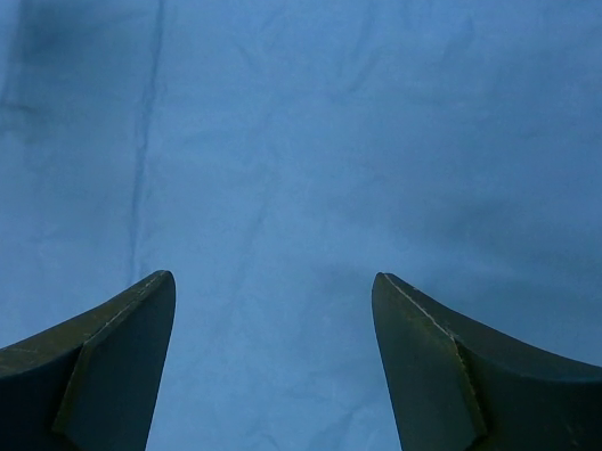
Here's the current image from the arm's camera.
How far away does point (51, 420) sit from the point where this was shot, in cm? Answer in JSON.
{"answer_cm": 7.0}

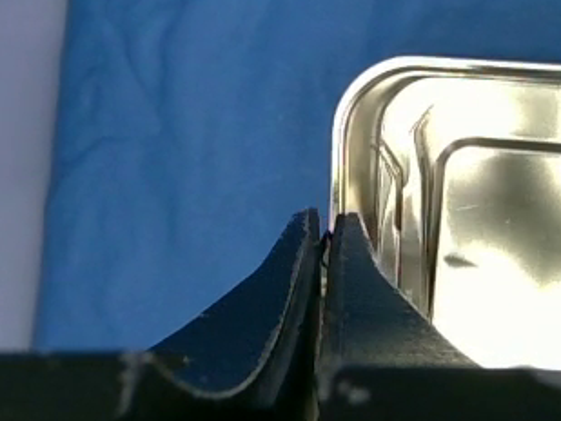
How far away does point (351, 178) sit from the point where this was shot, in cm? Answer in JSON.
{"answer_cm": 28.6}

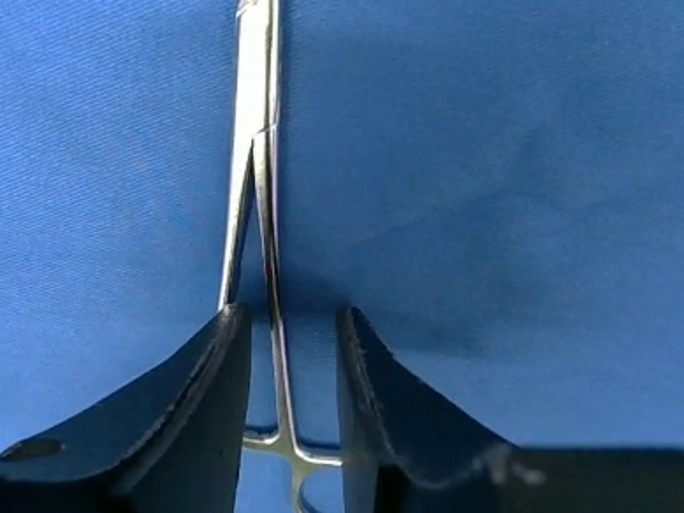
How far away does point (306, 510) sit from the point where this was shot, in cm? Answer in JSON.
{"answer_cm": 18.6}

